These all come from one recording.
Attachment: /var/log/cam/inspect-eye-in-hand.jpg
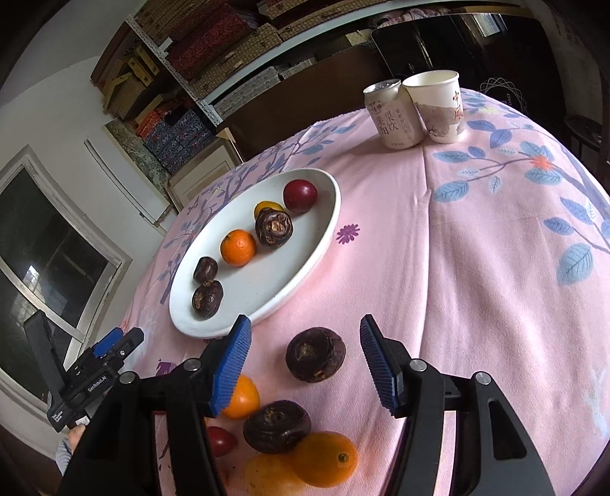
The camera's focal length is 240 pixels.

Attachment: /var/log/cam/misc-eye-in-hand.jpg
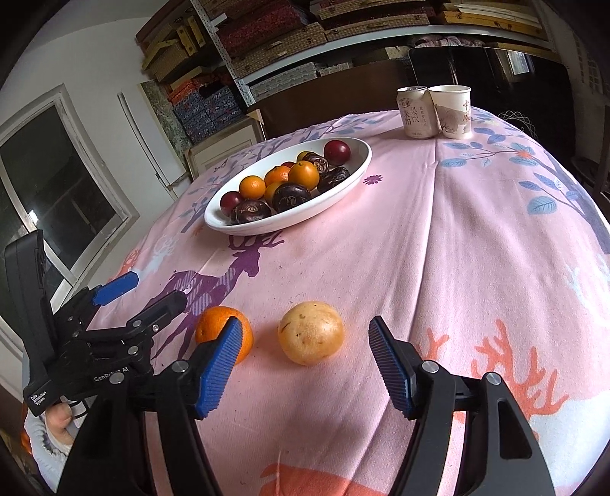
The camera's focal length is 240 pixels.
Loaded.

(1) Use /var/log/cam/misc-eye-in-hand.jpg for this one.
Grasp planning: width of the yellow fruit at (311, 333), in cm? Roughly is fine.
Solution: To grasp the yellow fruit at (311, 333), the gripper must open about 4 cm.
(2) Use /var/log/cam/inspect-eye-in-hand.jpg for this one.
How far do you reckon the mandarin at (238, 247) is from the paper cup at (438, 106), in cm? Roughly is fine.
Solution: Going straight from the mandarin at (238, 247) to the paper cup at (438, 106) covers 28 cm.
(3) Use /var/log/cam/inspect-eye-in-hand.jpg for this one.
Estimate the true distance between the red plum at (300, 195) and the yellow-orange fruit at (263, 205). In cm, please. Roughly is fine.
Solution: Measured point to point, the red plum at (300, 195) and the yellow-orange fruit at (263, 205) are 5 cm apart.
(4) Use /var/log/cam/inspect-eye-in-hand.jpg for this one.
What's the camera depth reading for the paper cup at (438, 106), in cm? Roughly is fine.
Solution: Relative to the camera, the paper cup at (438, 106) sits at a depth of 19 cm.
